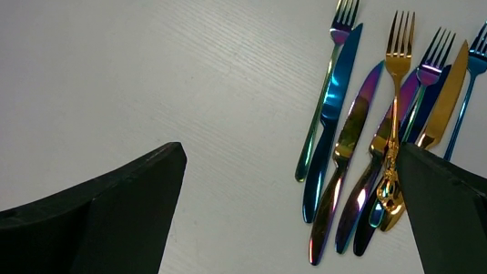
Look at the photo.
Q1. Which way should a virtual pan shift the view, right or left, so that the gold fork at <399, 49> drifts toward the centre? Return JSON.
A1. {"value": "right"}

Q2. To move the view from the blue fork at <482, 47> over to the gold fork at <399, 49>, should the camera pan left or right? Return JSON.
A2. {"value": "left"}

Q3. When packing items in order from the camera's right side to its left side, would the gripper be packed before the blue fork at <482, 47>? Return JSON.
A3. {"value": "no"}

